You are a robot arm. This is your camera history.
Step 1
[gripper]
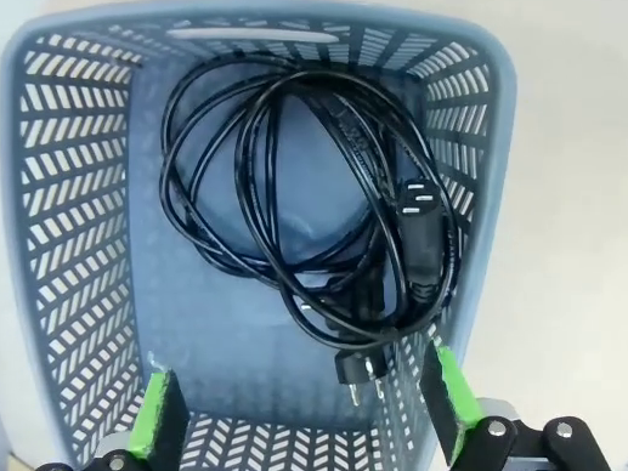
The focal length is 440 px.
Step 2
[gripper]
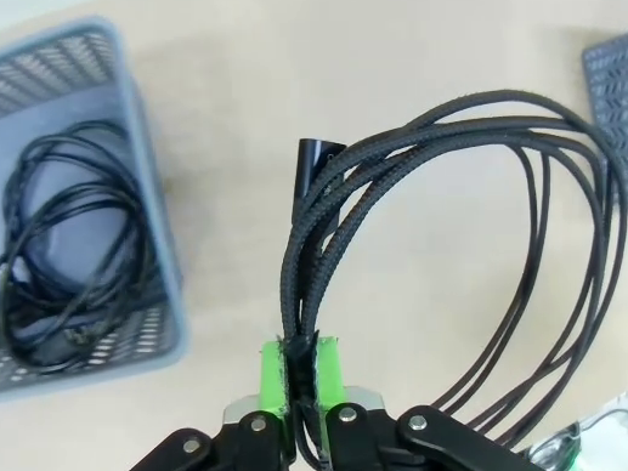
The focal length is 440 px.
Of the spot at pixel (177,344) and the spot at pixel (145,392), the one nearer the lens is the spot at pixel (177,344).
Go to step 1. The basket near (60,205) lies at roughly 0.221 m from the camera.
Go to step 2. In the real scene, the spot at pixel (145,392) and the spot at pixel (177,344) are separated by 0.166 m, point to point.
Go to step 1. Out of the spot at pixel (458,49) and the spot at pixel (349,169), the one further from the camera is the spot at pixel (349,169).
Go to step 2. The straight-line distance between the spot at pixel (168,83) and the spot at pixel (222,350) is 0.245 m.
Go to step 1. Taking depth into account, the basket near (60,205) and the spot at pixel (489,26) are 0.287 m apart.
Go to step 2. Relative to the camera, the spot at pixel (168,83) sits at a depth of 0.356 m.
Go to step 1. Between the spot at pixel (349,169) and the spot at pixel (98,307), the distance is 0.193 m.
